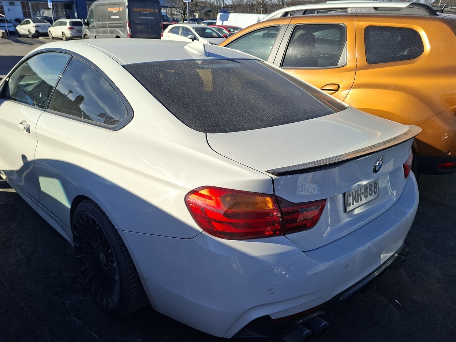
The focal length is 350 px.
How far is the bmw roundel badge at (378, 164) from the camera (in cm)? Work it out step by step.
Edge pixels: (381, 157), (375, 173)
Actual span ~ 7.2 cm
Span in pixels = sqrt((381 - 375)**2 + (173 - 157)**2) = 17 px
Distance from the camera = focal length * actual span / span in pixels = 350 * 7.2 / 17 = 148.2 cm
